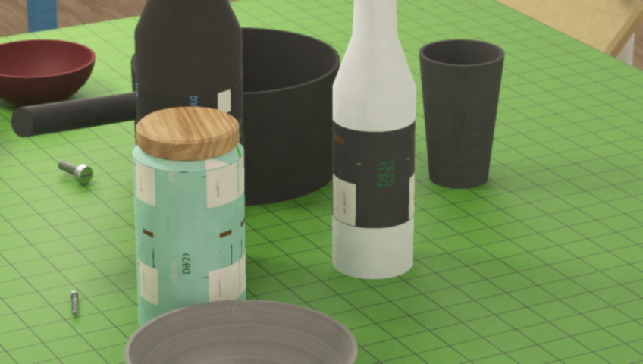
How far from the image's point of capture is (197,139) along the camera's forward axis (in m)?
1.42

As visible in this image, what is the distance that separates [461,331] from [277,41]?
41.7cm

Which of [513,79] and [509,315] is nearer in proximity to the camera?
[509,315]

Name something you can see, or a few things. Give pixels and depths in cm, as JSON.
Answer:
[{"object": "bolt", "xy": [78, 172], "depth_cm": 174.2}]

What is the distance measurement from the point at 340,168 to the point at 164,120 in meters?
0.16

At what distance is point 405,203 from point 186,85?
18.9cm

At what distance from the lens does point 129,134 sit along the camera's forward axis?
6.091 ft

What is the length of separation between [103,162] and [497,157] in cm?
32.9

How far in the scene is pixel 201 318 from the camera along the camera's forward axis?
1.45m

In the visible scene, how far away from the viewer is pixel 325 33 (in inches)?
83.40

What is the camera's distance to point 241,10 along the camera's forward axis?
2.19 meters

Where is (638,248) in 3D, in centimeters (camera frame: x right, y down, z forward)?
(23.9, 5.0, 162.9)

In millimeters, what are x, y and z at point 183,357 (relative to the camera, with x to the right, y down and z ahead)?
(-92, 116, 1429)

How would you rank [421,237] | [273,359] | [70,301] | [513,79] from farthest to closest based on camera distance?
[513,79]
[421,237]
[70,301]
[273,359]

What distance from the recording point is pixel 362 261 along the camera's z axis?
157.3 centimetres

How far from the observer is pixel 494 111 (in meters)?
1.73

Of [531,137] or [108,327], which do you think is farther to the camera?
[531,137]

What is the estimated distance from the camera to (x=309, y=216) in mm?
1687
